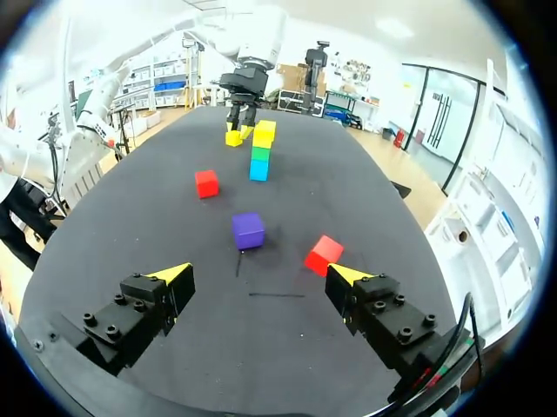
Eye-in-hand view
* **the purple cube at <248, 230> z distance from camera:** 0.20 m
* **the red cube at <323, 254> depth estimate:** 0.18 m
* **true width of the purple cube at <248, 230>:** 0.03 m
